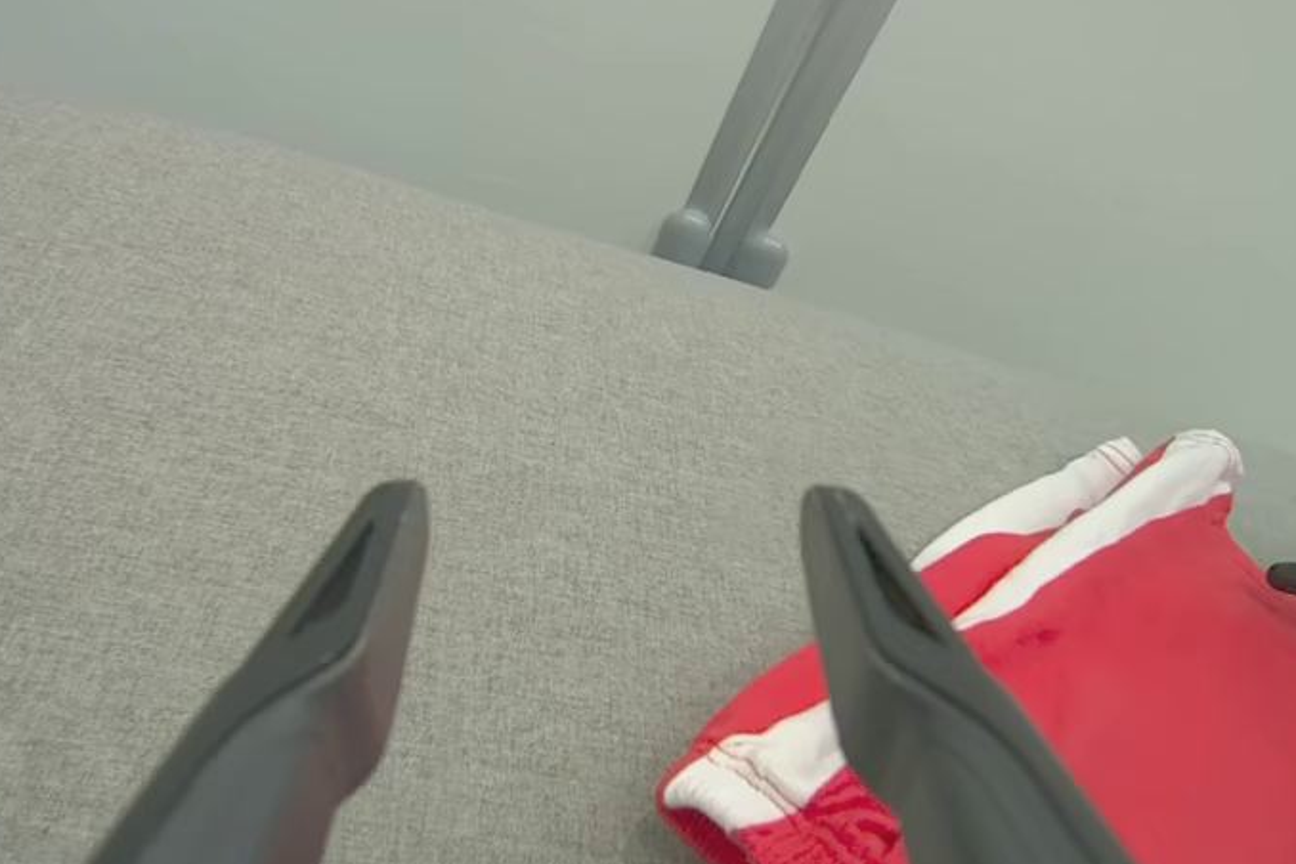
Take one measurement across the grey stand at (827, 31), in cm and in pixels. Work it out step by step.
Real size ≈ 7.6 cm
Endpoints: (772, 5), (869, 51)
Size in pixels = sqrt((869 - 772)^2 + (51 - 5)^2) = 107 px
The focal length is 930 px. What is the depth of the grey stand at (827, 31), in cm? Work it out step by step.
Distance = focal length * real size / size in pixels = 930 * 7.6 / 107 = 66.1 cm
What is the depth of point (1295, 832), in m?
0.252
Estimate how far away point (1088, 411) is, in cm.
44.4
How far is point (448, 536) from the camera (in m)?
0.254
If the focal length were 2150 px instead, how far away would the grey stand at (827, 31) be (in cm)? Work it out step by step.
Distance = focal length * real size / size in pixels = 2150 * 7.6 / 107 = 152.7 cm
